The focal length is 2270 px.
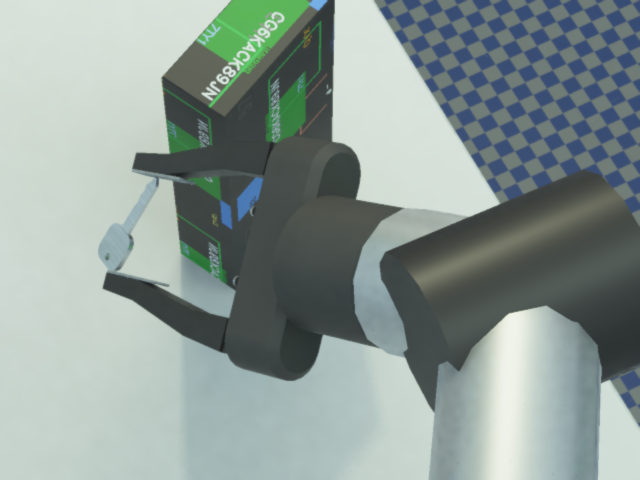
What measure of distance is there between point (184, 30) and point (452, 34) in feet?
2.67

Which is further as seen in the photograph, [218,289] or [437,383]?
[218,289]

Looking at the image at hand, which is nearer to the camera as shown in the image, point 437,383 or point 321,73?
point 437,383

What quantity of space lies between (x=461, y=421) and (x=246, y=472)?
37.9cm

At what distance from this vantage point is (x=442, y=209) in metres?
1.32

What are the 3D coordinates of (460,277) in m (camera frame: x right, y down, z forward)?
(0.056, 0.015, 0.911)

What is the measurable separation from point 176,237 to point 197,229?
5.4 cm

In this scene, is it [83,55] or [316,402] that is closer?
[316,402]

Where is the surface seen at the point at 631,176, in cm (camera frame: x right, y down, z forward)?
(28.7, -5.9, 208.9)

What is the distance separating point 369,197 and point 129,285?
0.23 m

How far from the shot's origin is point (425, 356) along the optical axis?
0.95m

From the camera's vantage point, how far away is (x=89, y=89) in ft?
4.45

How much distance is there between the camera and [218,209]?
1.22 metres

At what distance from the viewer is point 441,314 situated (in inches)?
35.56

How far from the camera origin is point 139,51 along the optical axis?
1367mm

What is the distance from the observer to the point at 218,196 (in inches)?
47.30

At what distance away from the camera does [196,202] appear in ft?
4.03
